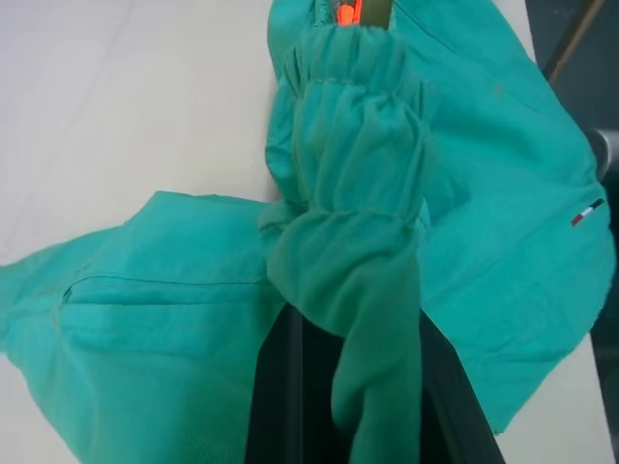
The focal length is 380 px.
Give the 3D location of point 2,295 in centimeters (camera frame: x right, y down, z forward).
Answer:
(-16.0, 3.2, 19.6)

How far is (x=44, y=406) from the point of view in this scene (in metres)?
0.16

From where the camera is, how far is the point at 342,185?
0.07 meters

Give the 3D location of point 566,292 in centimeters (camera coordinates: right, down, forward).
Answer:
(10.7, 2.4, 15.8)

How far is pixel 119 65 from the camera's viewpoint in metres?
0.34

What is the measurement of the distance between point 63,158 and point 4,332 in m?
0.16

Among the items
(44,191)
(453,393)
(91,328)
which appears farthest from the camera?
(44,191)

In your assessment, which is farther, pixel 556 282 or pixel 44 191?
pixel 44 191

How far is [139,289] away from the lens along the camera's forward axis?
5.85 inches

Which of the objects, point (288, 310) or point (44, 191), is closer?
point (288, 310)

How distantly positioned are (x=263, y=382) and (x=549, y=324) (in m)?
0.14

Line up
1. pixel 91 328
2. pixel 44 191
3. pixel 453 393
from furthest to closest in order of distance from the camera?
1. pixel 44 191
2. pixel 91 328
3. pixel 453 393

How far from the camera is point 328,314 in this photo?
0.207 feet

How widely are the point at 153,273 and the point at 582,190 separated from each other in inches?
7.55

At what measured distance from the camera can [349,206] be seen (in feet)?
0.21

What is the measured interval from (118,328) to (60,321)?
2.9 cm

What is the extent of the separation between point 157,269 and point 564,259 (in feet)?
0.56

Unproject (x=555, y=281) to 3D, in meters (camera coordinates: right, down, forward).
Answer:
(0.103, 0.020, 0.158)

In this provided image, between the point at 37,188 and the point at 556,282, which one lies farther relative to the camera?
the point at 37,188

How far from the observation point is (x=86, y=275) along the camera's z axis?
0.527 ft

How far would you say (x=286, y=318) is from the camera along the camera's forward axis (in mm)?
63

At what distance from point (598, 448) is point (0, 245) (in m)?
0.36

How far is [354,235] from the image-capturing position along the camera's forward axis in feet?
0.20
